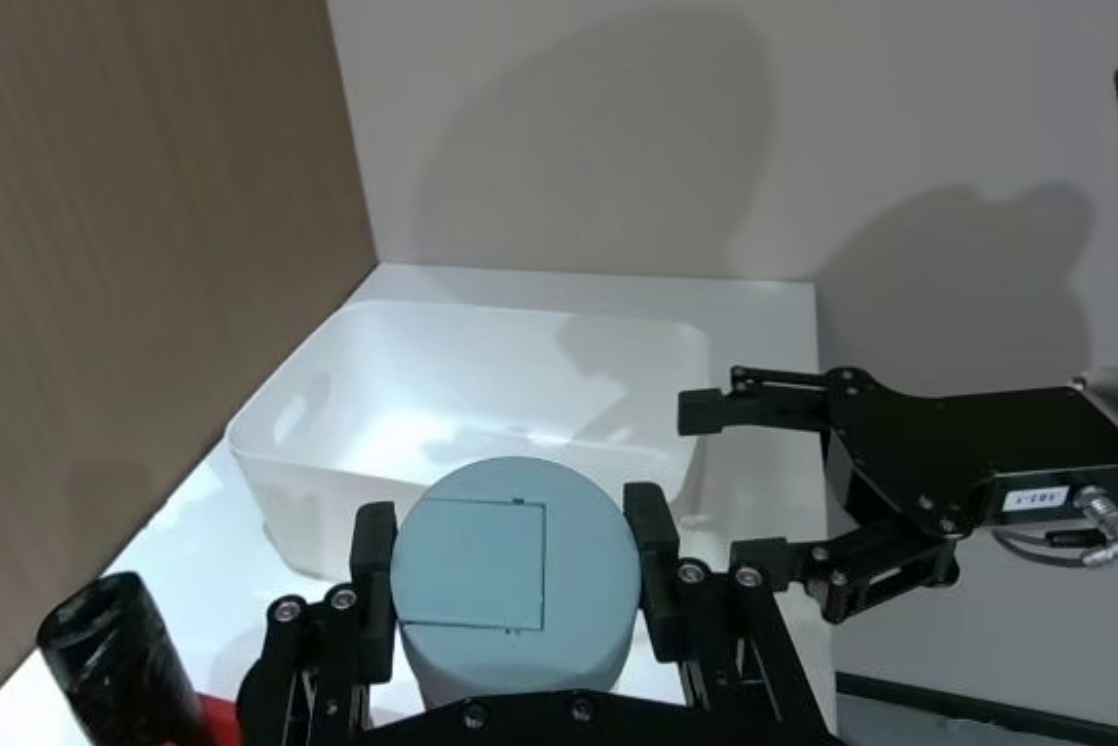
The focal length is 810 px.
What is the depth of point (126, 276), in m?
0.605
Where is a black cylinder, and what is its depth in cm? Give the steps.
Position in the image: (112, 656)
Edge pixels: (75, 712), (180, 660)
Span in the image = sqrt((180 - 75)^2 + (712 - 660)^2) = 117 px
Physical span ≈ 4.8 cm
Distance from the camera = focal length * physical span / span in the image = 810 * 4.8 / 117 = 33.2 cm
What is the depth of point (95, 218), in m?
0.574
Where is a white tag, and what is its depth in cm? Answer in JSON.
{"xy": [1034, 498], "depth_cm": 27.4}
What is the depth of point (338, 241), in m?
0.901
